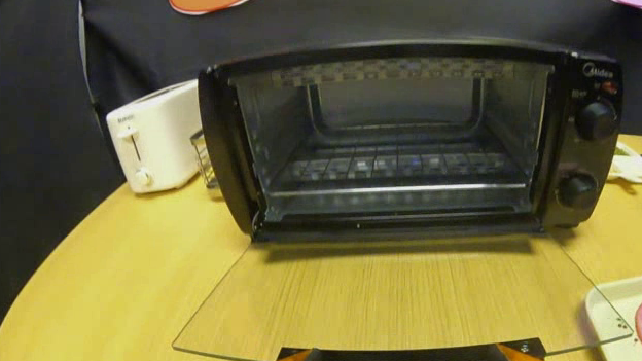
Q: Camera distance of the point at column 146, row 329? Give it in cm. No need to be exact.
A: Around 23 centimetres
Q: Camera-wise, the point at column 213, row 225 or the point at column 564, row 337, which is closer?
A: The point at column 564, row 337
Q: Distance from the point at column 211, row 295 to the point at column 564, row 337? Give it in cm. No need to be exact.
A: Around 28 centimetres
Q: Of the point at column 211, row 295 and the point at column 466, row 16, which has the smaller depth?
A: The point at column 211, row 295
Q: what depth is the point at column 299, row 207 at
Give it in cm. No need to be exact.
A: Around 29 centimetres
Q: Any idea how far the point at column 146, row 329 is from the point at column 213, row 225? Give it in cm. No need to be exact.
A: Around 16 centimetres
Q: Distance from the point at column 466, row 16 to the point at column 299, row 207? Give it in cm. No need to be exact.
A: Around 52 centimetres
